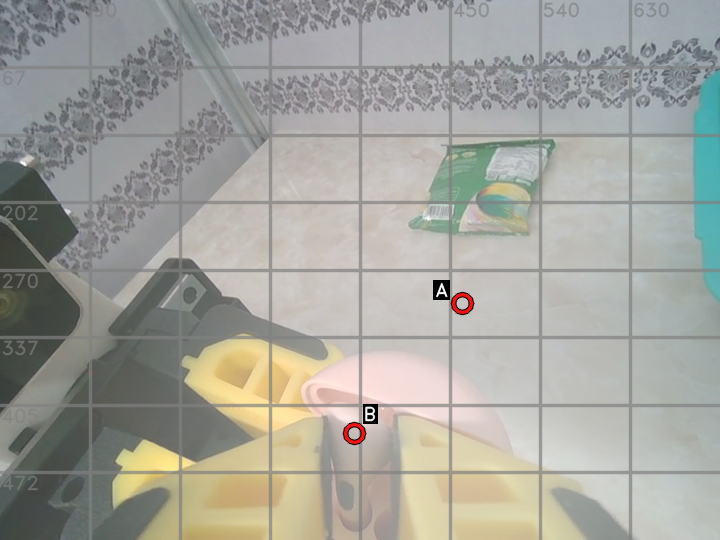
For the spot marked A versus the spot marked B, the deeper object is the spot marked A.
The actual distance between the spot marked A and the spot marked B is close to 0.365 m.
